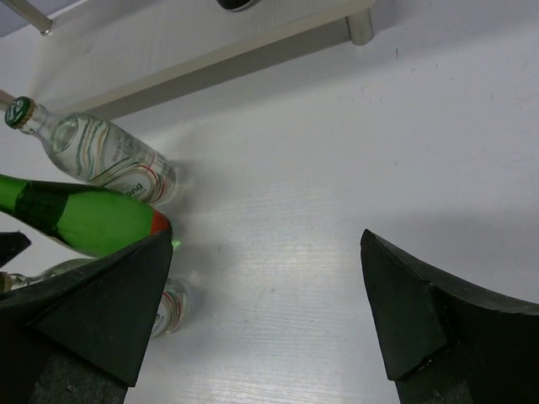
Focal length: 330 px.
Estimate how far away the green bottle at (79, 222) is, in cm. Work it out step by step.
True size: about 5.6 cm
Edge pixels: (73, 249), (88, 185)
Size in pixels = sqrt((88 - 73)^2 + (249 - 185)^2) = 66 px
Depth = focal length * true size / size in pixels = 330 * 5.6 / 66 = 28.0 cm
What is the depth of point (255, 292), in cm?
31.2
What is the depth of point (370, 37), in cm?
34.8
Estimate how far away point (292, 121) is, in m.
0.357
